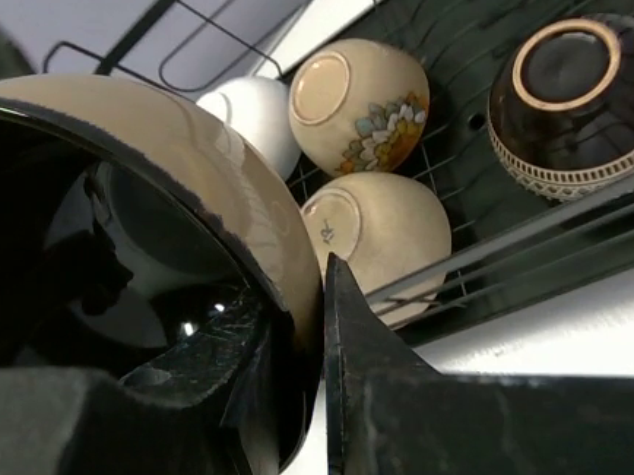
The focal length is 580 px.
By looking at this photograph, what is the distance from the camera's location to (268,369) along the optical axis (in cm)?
7.9

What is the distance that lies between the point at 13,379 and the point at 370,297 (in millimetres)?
244

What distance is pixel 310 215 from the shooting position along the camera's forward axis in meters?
0.400

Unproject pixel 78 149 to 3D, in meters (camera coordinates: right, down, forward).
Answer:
(-0.062, -0.023, 0.148)

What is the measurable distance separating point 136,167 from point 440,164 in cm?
34.4

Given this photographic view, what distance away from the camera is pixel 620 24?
294 millimetres

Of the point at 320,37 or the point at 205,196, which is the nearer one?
the point at 205,196

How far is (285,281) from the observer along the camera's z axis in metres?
0.110

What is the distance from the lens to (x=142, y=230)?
0.556ft

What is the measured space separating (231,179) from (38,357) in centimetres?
9.9

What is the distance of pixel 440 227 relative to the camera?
1.262 feet

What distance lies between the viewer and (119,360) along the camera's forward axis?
17.6cm

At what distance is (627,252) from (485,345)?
12.6cm

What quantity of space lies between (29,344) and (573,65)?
0.277m

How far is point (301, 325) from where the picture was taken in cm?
11.5

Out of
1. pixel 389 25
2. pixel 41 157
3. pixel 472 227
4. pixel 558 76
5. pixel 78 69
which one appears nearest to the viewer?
pixel 41 157

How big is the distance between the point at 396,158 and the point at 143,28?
253mm

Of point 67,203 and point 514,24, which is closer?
point 67,203

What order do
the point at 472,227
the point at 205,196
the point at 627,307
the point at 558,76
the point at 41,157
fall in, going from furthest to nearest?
the point at 472,227 → the point at 627,307 → the point at 558,76 → the point at 41,157 → the point at 205,196

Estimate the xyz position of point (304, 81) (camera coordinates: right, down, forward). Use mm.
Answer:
(-10, -120, 433)

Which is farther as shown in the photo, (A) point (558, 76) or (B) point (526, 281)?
(B) point (526, 281)

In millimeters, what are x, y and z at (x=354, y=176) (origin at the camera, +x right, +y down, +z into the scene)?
(26, -43, 399)

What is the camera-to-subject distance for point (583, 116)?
0.287m
